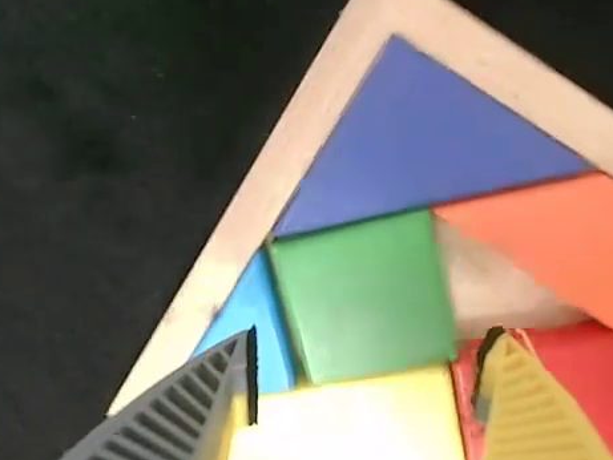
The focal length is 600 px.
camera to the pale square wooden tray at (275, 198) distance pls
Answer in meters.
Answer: 0.128
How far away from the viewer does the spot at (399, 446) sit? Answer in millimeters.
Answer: 145
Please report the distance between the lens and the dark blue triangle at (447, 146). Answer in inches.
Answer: 4.9
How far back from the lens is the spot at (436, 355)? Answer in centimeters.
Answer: 13.6
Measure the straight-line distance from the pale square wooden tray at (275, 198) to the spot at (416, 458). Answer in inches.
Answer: 2.8
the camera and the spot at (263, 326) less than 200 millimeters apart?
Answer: yes
